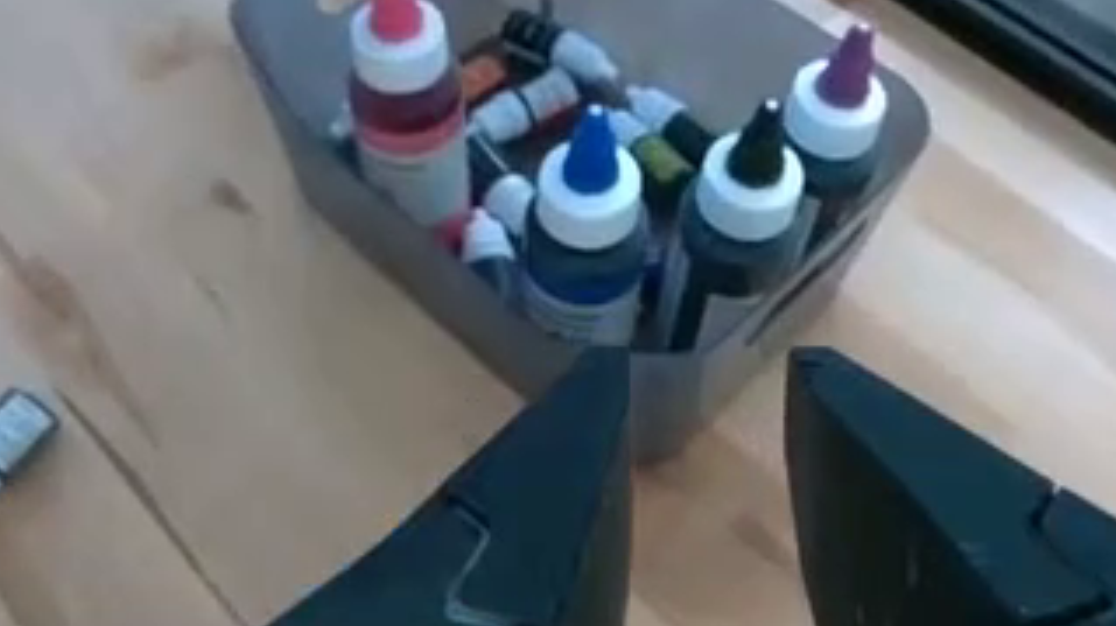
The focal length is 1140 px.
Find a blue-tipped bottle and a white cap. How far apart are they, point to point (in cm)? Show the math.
Blue-tipped bottle: at (578, 267), depth ≈ 30.9 cm
White cap: at (827, 131), depth ≈ 32.1 cm
Gap in the image plane ≈ 7.9 cm
Depth gap = 32.1 - 30.9 = 1.2 cm
Straight-line distance = √(gap in the image plane² + depth gap²) = √(7.9² + 1.2²) = 8.0 cm
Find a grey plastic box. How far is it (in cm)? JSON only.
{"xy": [694, 33], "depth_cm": 40.7}
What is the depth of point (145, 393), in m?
0.36
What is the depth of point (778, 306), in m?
0.33
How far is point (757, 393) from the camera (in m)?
0.38
